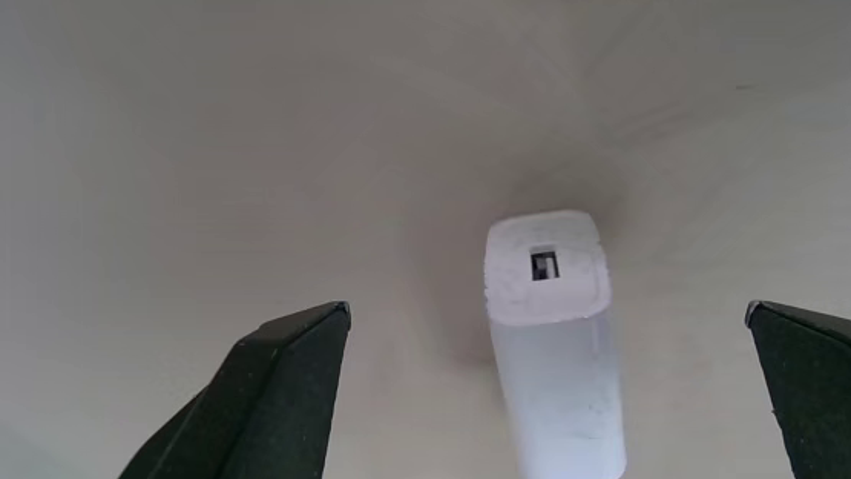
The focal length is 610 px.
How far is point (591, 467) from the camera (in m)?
0.13
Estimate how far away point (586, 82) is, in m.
0.12
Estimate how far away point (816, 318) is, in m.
0.09
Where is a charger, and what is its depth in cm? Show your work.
Pixel: (555, 346)
Edges: (495, 358), (616, 346)
Apparent size = sqrt((616 - 495)**2 + (358 - 346)**2) = 122 px
Physical size ~ 2.3 cm
Depth = focal length * physical size / apparent size = 610 * 2.3 / 122 = 11.5 cm
